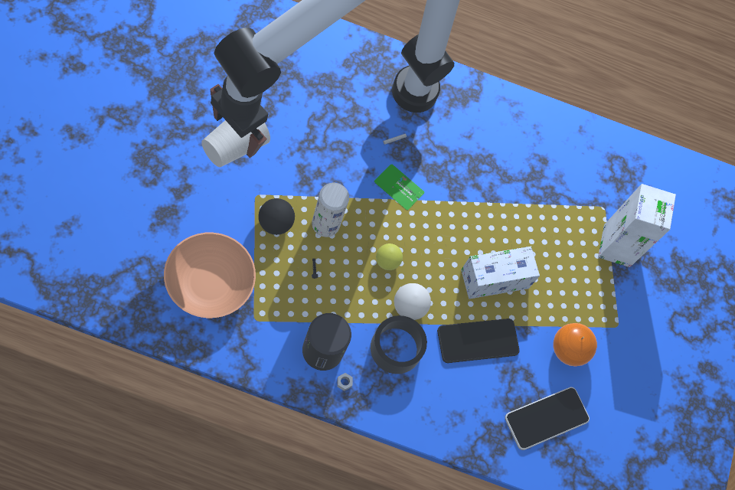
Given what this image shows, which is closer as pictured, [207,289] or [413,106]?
[207,289]

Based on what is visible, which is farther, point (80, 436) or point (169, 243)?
point (80, 436)

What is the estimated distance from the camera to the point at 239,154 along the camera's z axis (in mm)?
1842

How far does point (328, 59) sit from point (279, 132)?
194 millimetres

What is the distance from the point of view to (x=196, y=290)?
6.458 ft

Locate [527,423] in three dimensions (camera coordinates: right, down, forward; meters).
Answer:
(0.286, 0.318, 1.968)

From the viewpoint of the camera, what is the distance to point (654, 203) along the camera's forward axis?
1.959 meters

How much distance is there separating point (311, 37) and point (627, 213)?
0.717 meters

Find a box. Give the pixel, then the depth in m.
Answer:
[637,225], 1.962 m

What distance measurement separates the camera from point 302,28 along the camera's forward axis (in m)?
1.609

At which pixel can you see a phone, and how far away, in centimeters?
(547,418), 197.7 centimeters

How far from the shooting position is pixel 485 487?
9.083ft

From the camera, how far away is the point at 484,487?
108.97 inches

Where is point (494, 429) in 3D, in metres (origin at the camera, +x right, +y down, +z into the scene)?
(0.227, 0.328, 1.963)

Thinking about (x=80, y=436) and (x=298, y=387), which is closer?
(x=298, y=387)

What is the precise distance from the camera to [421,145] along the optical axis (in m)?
2.150

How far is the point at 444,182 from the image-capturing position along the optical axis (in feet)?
6.983

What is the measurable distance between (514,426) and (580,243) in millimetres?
394

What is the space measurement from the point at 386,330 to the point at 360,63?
21.84 inches
